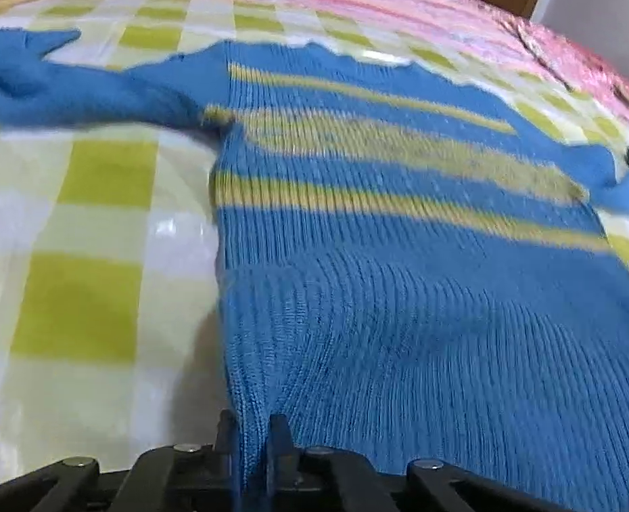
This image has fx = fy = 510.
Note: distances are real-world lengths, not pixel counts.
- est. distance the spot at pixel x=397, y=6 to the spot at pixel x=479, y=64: 0.254 m
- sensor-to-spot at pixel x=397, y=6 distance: 0.859 m
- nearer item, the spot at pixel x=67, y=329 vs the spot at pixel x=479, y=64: the spot at pixel x=67, y=329
